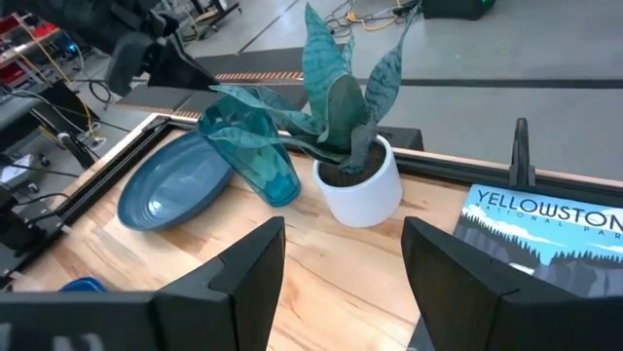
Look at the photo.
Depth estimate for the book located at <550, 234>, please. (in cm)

Looks like 31.0 cm.

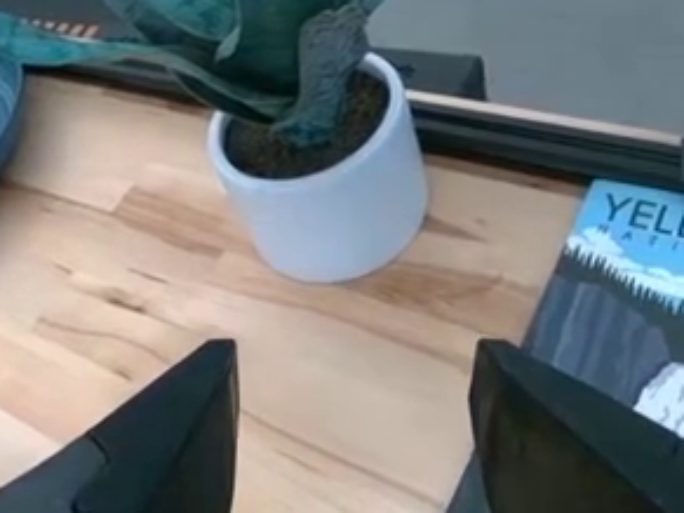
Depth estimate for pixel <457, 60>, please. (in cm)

Looks like 89.6 cm.

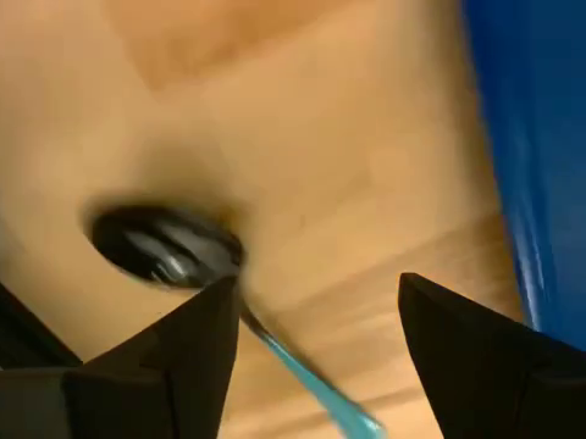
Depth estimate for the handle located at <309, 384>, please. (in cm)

Looks like 21.3 cm.

